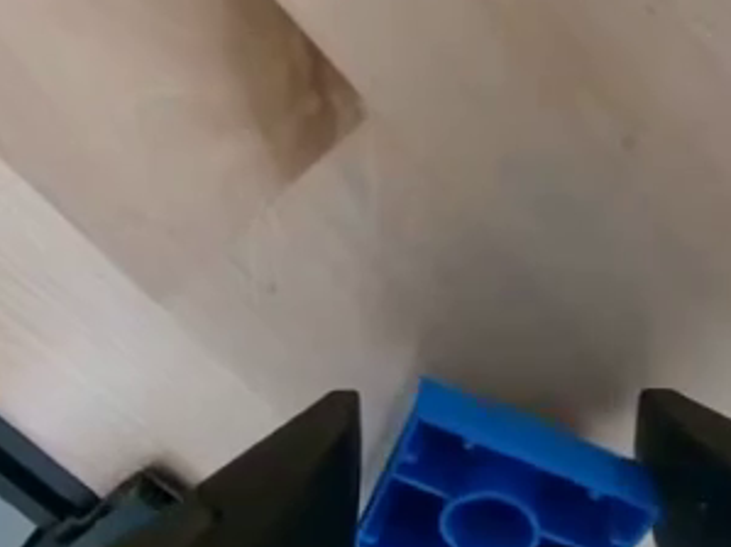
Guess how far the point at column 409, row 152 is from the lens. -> 0.103 m.
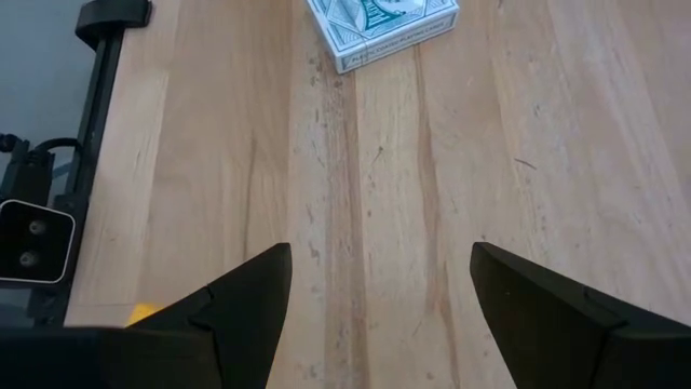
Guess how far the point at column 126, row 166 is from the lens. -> 0.239 m.
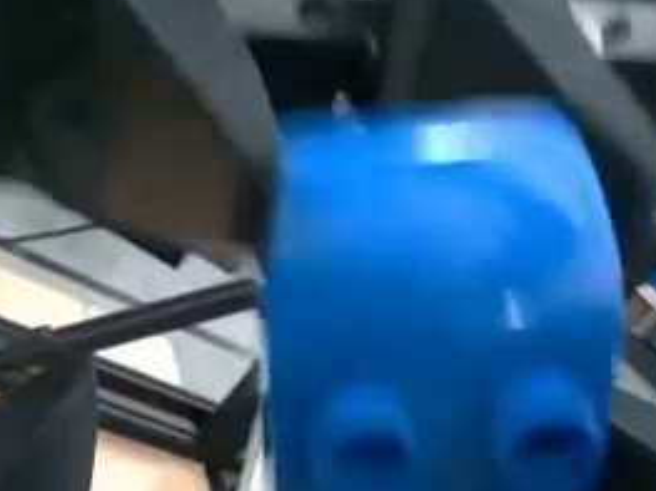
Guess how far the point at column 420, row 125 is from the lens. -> 0.085 m.
